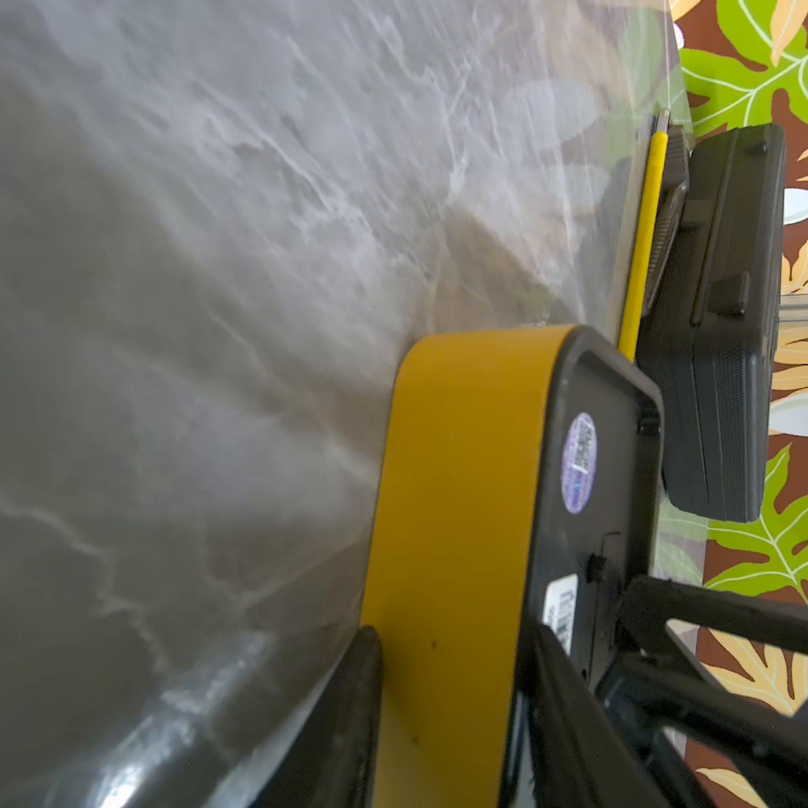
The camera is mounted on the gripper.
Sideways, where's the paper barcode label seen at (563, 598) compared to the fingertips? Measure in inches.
That's 1.1 inches to the right.
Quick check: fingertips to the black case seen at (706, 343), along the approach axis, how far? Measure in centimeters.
The black case seen at (706, 343): 17.2 centimeters.
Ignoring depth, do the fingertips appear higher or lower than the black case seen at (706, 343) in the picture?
The fingertips are lower in the picture.
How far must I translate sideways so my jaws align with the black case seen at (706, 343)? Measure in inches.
Maybe 5.5 inches to the right.
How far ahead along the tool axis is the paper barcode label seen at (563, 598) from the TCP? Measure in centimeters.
1.5 centimeters more.
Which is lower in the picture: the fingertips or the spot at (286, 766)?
In the picture, the spot at (286, 766) appears lower than the fingertips.
